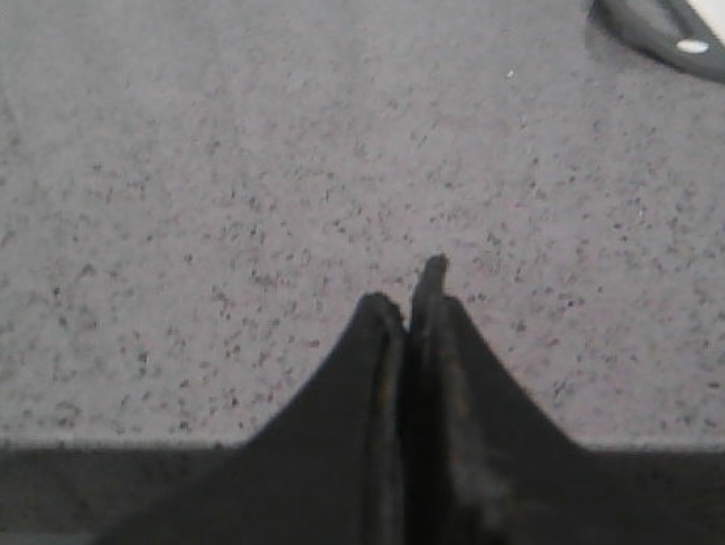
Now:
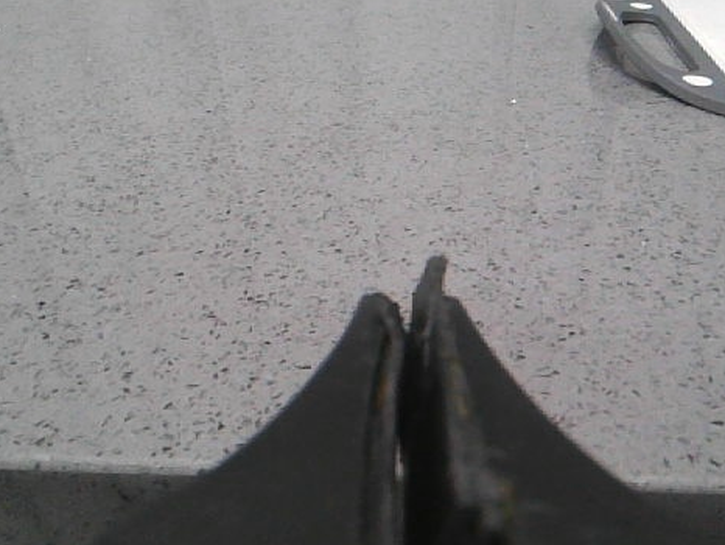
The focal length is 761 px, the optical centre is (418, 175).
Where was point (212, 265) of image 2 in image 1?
[220, 248]
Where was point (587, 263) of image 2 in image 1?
[585, 234]
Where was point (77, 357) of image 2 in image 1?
[93, 340]
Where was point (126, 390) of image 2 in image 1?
[142, 370]
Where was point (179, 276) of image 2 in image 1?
[188, 259]
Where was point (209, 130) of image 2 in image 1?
[210, 113]
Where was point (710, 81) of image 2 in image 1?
[704, 47]
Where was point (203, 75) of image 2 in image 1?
[201, 57]
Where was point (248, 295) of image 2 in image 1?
[256, 275]
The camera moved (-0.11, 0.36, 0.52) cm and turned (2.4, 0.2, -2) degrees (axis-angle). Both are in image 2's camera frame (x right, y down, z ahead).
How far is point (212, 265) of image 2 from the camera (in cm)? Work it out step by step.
In image 1: (220, 248)
Lens distortion: small
Without the rotation = (220, 248) rotated by (-2.4, -0.2, 2) degrees = (213, 273)
Shift in y = 273 - 265 = 8 px, too small to triangulate
Depth by eye ≈ 26.4 cm
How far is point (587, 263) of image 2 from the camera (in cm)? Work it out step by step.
In image 1: (585, 234)
Lens distortion: small
Without the rotation = (585, 234) rotated by (-2.4, -0.2, 2) degrees = (580, 272)
Shift in y = 272 - 263 = 9 px, too small to triangulate
Depth by eye ≈ 26.5 cm
